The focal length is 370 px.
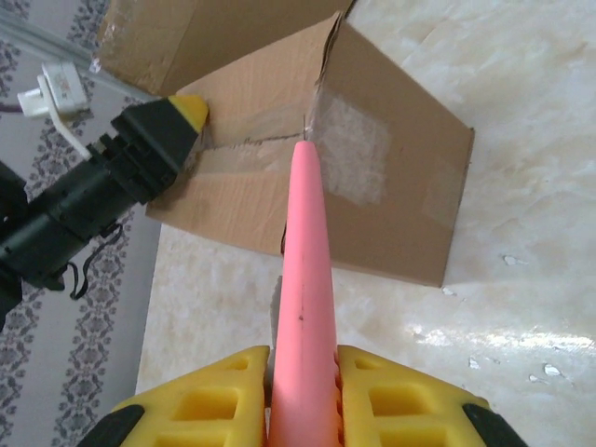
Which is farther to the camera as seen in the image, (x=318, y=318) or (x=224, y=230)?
(x=224, y=230)

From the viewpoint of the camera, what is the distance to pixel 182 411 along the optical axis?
66mm

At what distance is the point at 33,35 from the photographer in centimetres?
71.9

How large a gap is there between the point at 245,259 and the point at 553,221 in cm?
36.2

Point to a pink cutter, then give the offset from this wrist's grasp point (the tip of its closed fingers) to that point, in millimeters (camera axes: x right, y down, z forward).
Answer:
(306, 251), offset (2, -29, 2)

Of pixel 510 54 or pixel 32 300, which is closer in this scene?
pixel 510 54

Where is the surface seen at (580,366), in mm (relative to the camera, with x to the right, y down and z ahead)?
(168, 83, 215)

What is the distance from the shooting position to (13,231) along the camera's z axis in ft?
0.926

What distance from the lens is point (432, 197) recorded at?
27.0 centimetres

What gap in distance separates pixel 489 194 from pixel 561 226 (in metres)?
0.054

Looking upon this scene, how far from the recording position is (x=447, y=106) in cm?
32.2

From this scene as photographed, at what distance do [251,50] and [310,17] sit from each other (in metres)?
0.082

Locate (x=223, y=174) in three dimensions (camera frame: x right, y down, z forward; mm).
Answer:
(-52, -36, 252)

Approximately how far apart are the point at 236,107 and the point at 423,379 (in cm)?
23.2

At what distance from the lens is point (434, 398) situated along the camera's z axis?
0.066 meters

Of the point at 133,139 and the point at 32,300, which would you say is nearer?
the point at 133,139

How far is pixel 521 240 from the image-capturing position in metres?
0.255

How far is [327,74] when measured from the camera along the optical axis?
195mm
